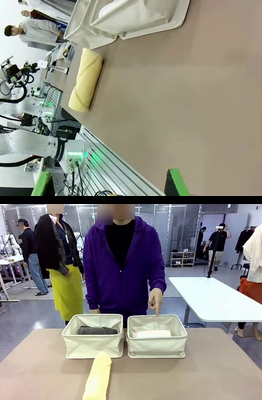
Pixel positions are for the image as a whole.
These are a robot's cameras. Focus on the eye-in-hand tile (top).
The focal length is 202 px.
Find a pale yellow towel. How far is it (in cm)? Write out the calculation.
Location: (85, 78)
Edges: (78, 111), (94, 51)
Size in pixels = √((94 − 78)² + (111 − 51)²) = 62 px
Physical size ≈ 22.0 cm
Depth = focal length × physical size / size in pixels = 202 × 22.0 / 62 = 71.7 cm
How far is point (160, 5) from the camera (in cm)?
34.6
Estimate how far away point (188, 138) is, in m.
0.32
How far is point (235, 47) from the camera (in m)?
0.26
